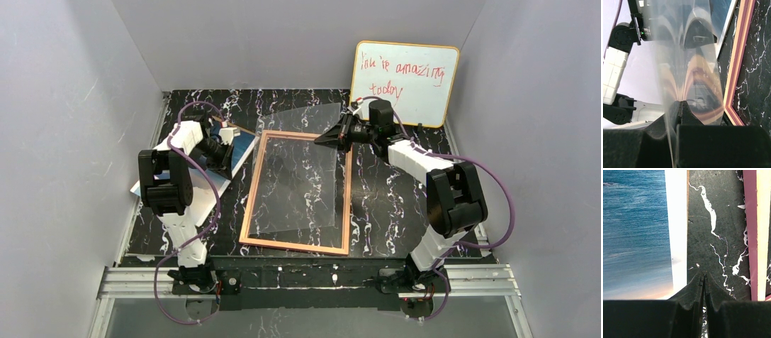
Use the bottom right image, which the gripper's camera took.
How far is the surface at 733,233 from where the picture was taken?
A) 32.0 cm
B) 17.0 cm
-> B) 17.0 cm
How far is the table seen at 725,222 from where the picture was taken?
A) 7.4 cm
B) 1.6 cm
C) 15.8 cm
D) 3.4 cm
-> C) 15.8 cm
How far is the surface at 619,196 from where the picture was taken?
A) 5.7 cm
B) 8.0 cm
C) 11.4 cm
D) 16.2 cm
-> C) 11.4 cm
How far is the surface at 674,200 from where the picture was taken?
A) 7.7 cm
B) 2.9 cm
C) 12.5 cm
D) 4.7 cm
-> C) 12.5 cm
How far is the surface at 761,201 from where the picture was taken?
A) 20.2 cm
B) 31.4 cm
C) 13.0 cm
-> C) 13.0 cm
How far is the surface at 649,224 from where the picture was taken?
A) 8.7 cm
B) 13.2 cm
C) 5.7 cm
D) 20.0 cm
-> B) 13.2 cm
